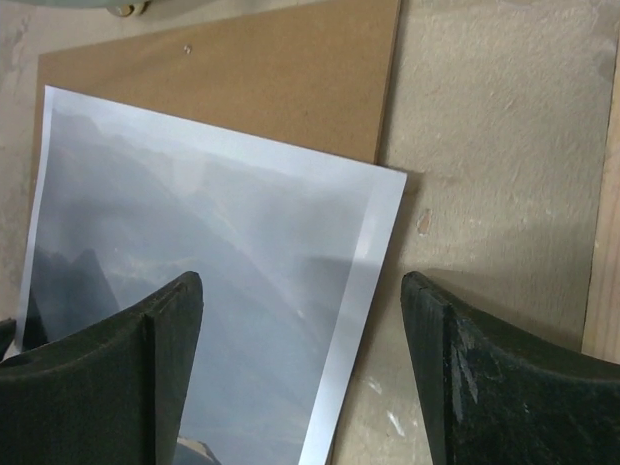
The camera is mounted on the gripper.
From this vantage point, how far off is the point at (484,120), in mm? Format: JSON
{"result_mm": 139}
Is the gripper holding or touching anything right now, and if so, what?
The gripper doesn't appear to be holding anything, as there is a wide gap between its fingers with nothing clearly clasped in it.
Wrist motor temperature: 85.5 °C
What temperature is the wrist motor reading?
The wrist motor is reading 85.5 °C.
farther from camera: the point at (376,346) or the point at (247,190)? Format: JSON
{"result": "point at (247,190)"}
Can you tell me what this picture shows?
Two dark gripper fingers reach in over a flat, shiny grey panel with pale edges, which lies partly over a flat brown piece on a beige surface.
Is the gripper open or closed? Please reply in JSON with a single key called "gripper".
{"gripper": "open"}
